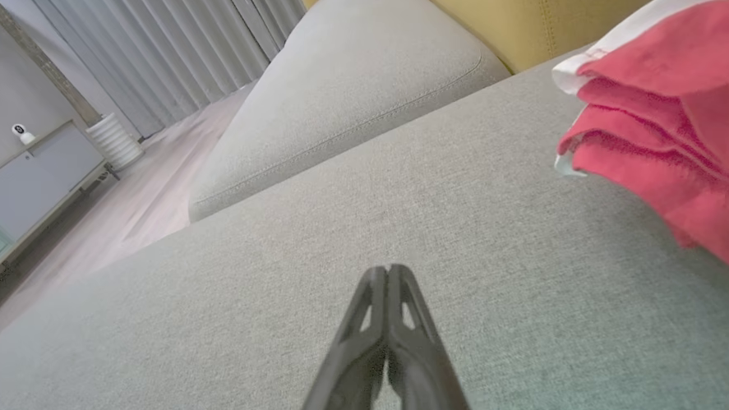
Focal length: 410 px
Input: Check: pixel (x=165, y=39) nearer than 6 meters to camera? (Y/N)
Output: Y.
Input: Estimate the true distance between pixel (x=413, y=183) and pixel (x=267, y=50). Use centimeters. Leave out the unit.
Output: 373.3
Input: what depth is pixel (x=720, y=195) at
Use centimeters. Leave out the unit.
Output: 11.2
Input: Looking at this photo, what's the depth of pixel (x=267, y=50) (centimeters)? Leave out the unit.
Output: 366.8
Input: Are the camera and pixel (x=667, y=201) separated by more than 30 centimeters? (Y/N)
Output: N.
